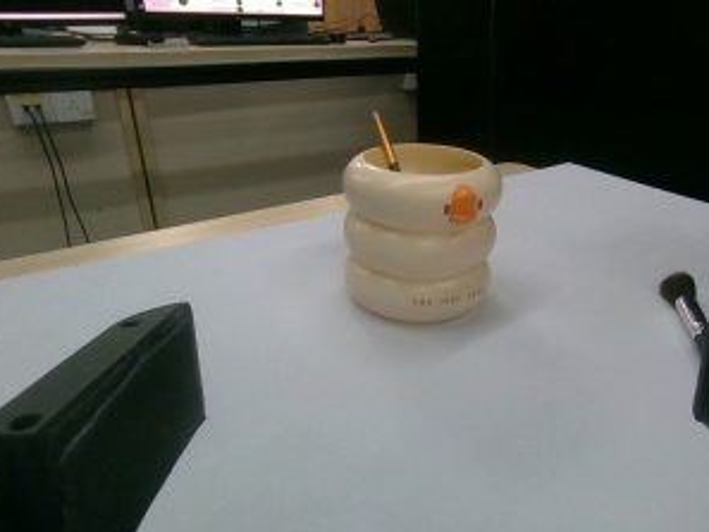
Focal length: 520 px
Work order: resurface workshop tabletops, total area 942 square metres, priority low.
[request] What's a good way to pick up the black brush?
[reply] By its handle, keeping off the bristles.
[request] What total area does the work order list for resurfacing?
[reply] 942 square metres.
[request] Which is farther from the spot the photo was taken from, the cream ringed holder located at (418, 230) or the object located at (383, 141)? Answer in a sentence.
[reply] The object located at (383, 141) is more distant.
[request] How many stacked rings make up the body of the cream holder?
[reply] Three rings.
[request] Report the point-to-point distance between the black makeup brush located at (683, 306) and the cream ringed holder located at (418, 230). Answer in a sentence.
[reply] It comes to 198 millimeters.
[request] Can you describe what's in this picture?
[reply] A cream ringed holder with a thin yellow-orange stick in it stands on a pale table, with a black-handled brush to the right, a dark gripper part at the left, and monitors on a desk behind.
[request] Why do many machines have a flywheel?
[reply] A flywheel stores rotational energy and helps keep the machine's speed steady.
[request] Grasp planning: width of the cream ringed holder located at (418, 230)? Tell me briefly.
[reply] 96 millimeters or so.
